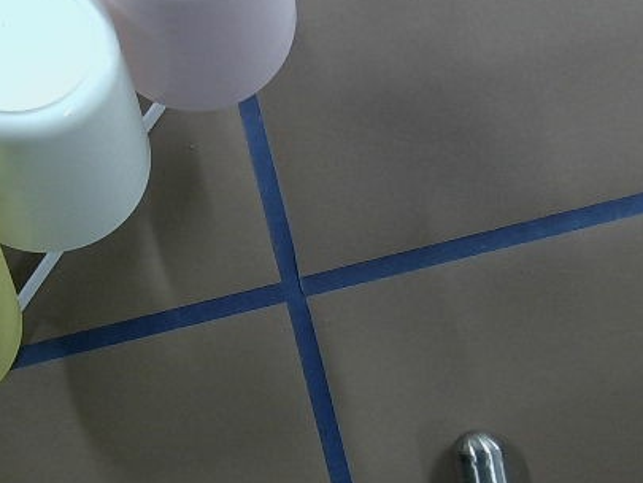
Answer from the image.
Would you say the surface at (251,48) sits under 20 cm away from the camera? no
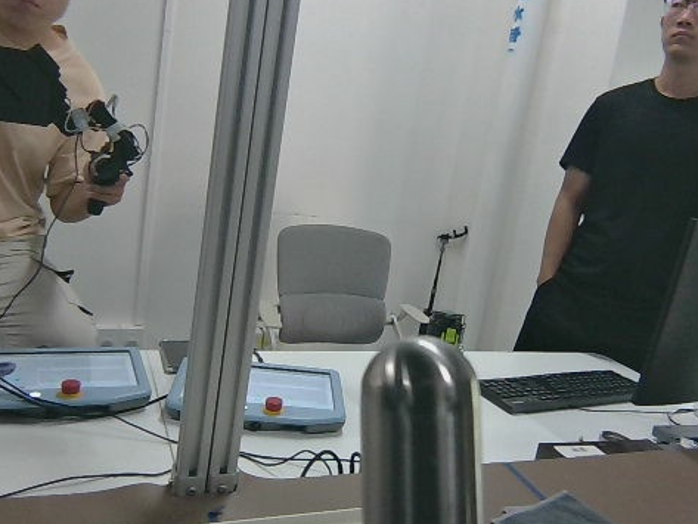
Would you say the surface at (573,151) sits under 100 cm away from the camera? no
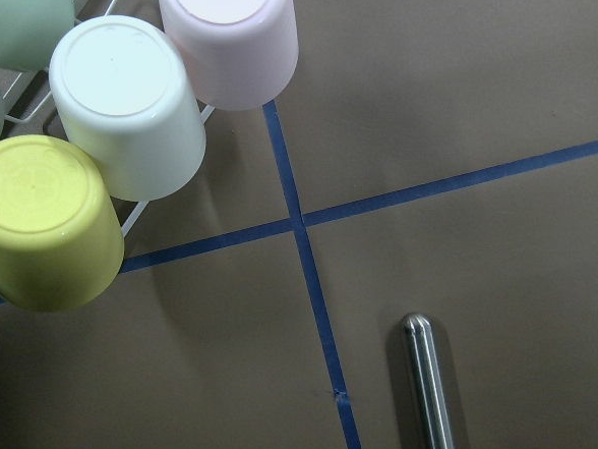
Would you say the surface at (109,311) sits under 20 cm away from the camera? no
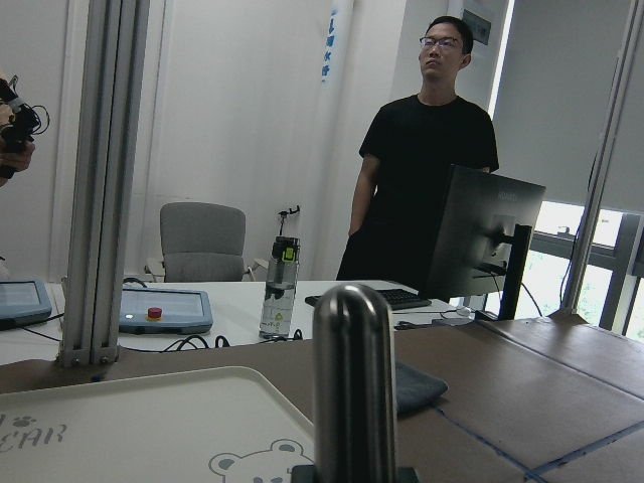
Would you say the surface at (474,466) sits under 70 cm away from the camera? yes
